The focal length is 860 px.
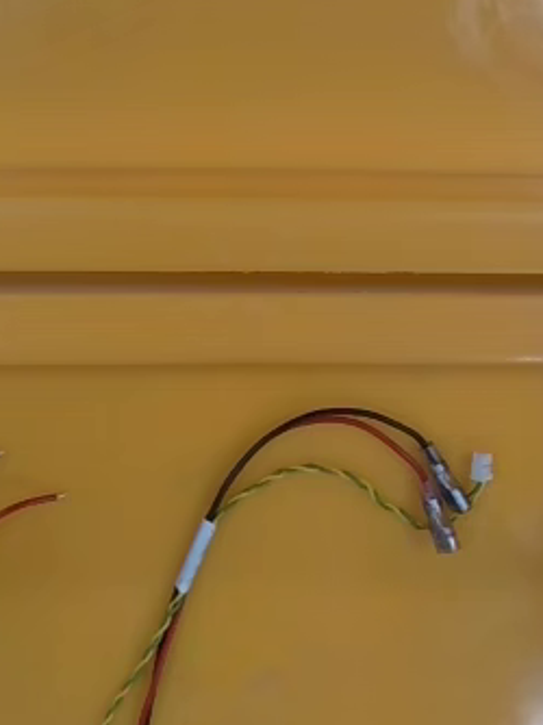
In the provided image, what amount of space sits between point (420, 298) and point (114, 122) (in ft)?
0.332

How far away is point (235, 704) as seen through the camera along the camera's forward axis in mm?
269

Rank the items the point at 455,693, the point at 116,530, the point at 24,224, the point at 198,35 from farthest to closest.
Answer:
the point at 455,693
the point at 116,530
the point at 198,35
the point at 24,224

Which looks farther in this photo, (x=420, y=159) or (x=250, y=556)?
(x=250, y=556)

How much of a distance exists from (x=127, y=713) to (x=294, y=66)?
20.0 cm

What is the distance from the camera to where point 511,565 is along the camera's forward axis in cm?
26.5

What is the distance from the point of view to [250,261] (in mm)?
174

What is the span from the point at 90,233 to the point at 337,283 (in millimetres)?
52

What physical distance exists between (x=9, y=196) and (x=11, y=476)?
0.103 m

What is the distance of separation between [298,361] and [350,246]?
0.087 ft

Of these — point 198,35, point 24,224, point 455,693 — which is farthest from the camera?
point 455,693

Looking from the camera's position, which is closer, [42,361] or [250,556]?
[42,361]

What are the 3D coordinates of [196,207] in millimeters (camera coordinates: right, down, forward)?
(-15, -31, 171)

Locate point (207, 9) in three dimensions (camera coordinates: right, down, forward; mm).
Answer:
(-17, -92, 223)

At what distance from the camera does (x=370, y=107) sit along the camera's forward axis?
0.232 m

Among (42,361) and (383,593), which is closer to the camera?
(42,361)

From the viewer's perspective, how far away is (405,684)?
0.892ft

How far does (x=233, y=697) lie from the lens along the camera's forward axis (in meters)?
0.268

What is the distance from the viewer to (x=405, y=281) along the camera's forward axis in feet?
0.594

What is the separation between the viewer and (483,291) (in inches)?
7.17

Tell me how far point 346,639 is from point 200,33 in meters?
0.182

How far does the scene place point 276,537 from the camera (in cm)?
25.7

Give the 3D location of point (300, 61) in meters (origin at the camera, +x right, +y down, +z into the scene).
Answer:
(0.008, -0.080, 0.228)
